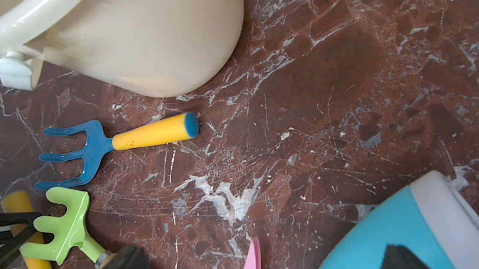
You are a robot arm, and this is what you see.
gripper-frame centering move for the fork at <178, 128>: left 8.7 cm, then down 6.8 cm
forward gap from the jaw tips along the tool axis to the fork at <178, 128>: 17.7 cm
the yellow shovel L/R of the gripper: left
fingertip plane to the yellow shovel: 18.7 cm
